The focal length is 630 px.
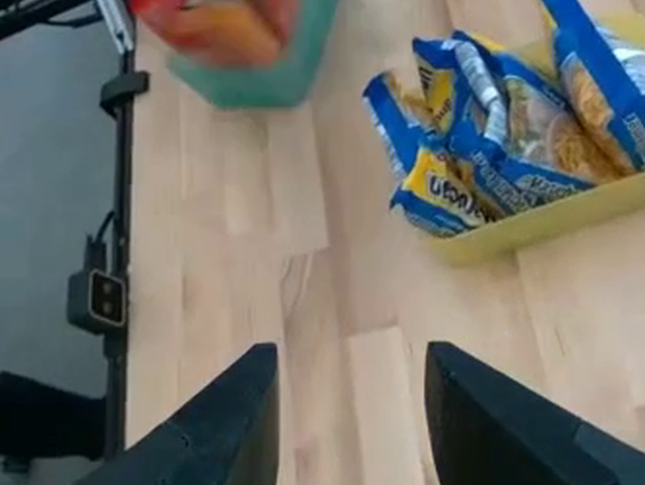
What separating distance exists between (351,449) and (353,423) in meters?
0.02

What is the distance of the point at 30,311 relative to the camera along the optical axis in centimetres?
175.6

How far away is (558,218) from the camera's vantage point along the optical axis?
42.7 cm

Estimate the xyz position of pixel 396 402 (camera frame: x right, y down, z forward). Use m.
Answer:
(0.052, 0.115, 0.449)

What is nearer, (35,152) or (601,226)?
(601,226)

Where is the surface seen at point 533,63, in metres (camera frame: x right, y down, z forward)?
(0.139, -0.118, 0.421)

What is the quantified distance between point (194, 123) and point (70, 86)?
5.541 feet

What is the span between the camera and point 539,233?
445 millimetres

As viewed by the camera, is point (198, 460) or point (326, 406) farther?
point (326, 406)

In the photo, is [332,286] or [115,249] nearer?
[332,286]

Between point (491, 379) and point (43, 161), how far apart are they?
2.13 m

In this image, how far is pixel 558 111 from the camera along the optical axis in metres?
0.40

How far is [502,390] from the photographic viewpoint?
3.32 inches

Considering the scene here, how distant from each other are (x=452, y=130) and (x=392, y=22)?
22.4cm

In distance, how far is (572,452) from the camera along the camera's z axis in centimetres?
6.7

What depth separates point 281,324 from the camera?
0.51m

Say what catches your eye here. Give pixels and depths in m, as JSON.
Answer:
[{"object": "blue packets", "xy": [498, 150], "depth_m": 0.374}]

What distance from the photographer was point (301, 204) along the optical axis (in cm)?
54.5
